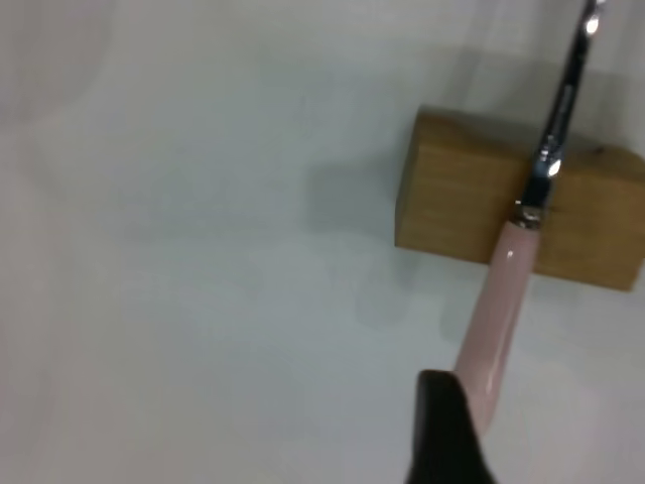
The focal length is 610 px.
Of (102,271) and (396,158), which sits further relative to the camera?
(102,271)

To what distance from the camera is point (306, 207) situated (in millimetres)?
199

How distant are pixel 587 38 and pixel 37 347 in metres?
0.214

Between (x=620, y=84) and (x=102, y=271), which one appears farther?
(x=102, y=271)

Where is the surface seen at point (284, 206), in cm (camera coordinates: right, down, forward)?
(-1.1, -1.4, 20.0)

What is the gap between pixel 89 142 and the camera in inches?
7.84

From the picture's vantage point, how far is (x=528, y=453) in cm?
23.0

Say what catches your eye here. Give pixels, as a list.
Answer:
- pink spoon handle (500, 323)

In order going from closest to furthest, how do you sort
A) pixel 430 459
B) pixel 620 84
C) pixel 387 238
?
pixel 430 459 → pixel 620 84 → pixel 387 238

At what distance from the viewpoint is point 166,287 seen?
0.219 m

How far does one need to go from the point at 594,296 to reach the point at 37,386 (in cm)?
21.0

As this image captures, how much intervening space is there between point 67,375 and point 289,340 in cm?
9.2

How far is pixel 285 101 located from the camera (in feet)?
0.608

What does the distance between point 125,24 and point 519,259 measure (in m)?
0.131

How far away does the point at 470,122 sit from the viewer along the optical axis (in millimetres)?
180

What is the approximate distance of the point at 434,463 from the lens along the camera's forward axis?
0.289ft

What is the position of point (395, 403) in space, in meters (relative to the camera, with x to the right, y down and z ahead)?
(0.029, 0.058, 0.228)

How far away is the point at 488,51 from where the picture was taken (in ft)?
0.566
